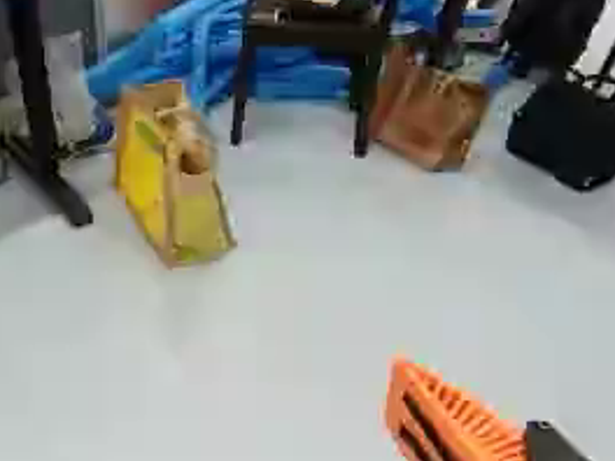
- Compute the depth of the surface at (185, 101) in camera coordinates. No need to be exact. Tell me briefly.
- The range from the camera to the surface at (185, 101) is 155 centimeters.
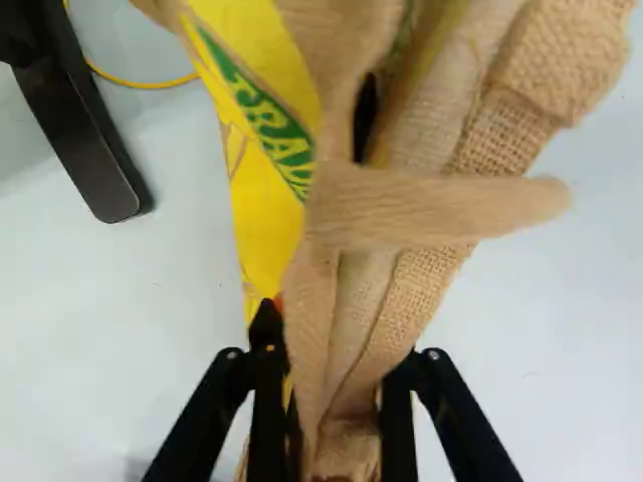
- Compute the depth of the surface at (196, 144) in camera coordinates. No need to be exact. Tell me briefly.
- The range from the camera to the surface at (196, 144) is 32 centimeters.
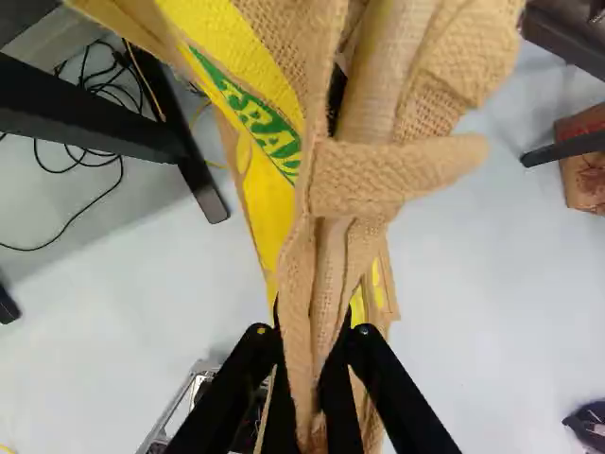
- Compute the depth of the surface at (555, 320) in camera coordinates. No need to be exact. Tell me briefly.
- The range from the camera to the surface at (555, 320) is 79 centimeters.
